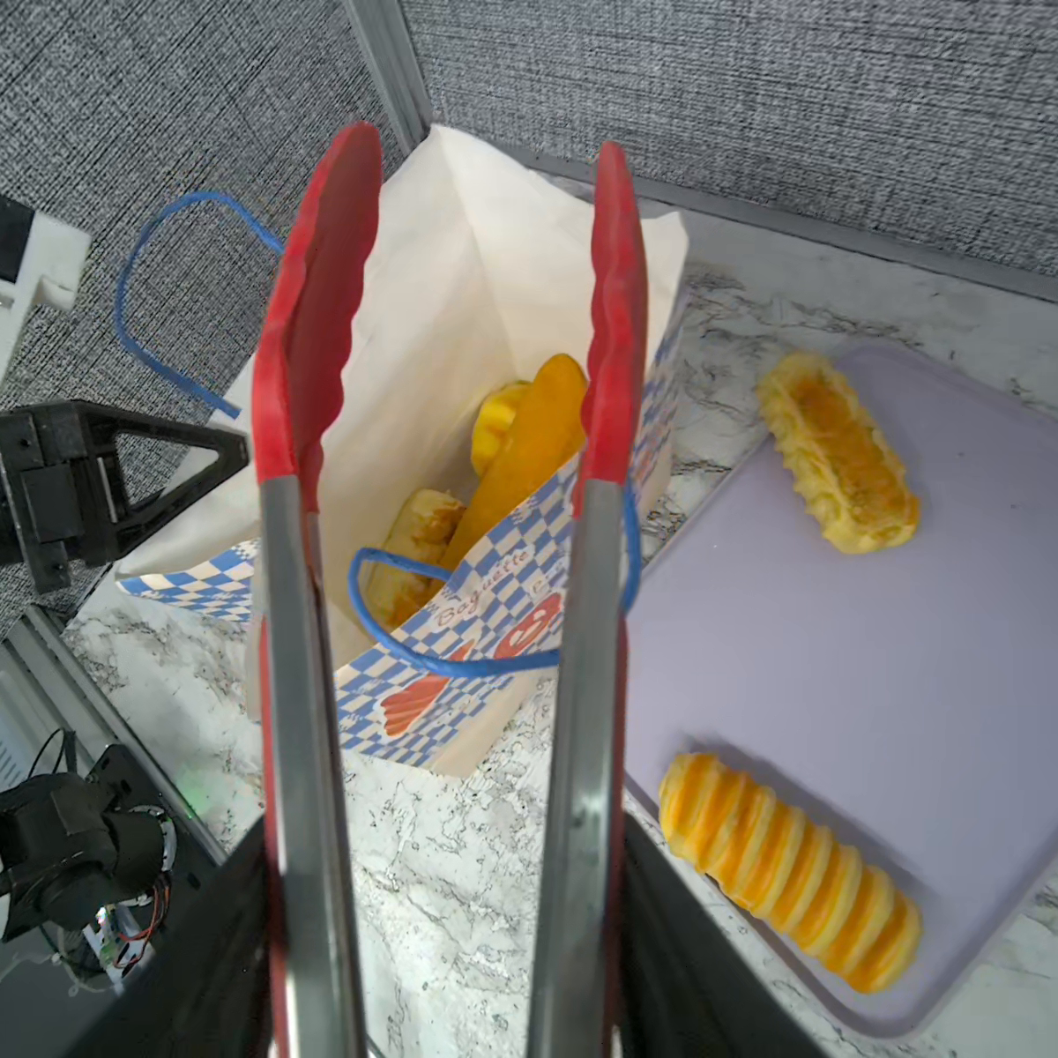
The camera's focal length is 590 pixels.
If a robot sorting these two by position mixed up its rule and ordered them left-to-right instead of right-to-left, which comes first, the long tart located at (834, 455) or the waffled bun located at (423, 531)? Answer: the waffled bun
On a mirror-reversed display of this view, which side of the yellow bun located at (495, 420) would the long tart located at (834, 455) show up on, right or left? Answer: left
